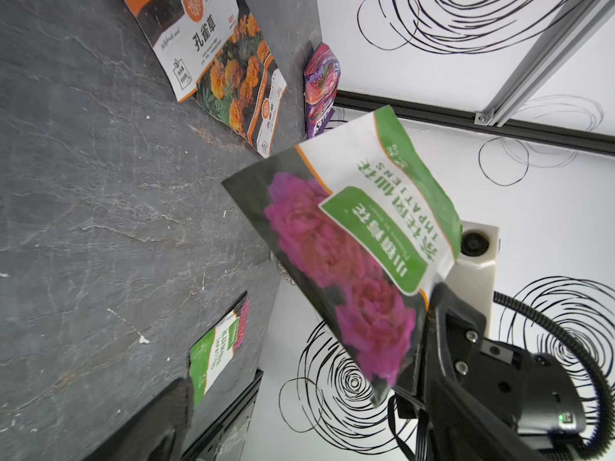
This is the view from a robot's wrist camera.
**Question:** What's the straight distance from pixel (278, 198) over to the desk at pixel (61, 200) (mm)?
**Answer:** Best guess: 139 mm.

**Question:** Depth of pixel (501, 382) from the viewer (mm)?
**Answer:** The depth is 165 mm.

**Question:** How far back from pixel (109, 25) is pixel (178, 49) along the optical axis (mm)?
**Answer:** That's about 42 mm.

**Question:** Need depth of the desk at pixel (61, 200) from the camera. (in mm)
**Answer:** About 151 mm.

